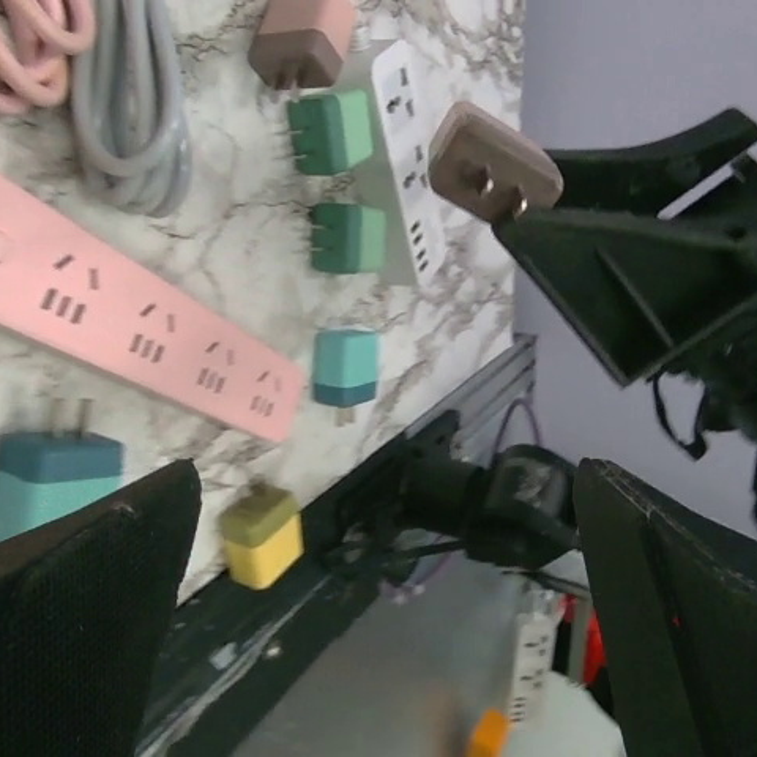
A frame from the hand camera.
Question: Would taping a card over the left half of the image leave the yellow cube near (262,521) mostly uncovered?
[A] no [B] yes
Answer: [A]

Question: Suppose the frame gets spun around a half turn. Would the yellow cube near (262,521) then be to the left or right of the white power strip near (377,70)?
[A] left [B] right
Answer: [B]

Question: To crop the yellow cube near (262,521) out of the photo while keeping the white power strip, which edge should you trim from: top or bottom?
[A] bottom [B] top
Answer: [A]

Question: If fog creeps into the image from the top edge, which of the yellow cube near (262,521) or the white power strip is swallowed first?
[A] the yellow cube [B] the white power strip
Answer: [B]

